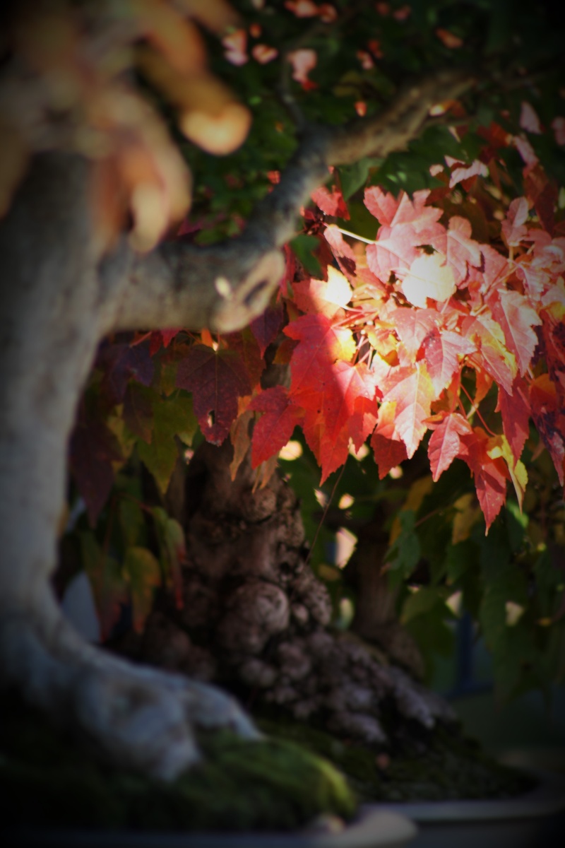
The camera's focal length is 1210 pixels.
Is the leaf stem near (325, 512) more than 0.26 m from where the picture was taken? yes
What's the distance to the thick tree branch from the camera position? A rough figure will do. Somewhere near 0.45 m.
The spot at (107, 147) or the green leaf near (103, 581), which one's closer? Should be the spot at (107, 147).
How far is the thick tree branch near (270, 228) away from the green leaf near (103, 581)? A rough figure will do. It comes to 0.22 m.
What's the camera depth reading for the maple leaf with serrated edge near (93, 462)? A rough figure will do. Roughly 0.52 m.
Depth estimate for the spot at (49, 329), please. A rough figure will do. It's about 0.41 m away.
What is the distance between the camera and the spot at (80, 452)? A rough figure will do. Depth: 0.52 m.
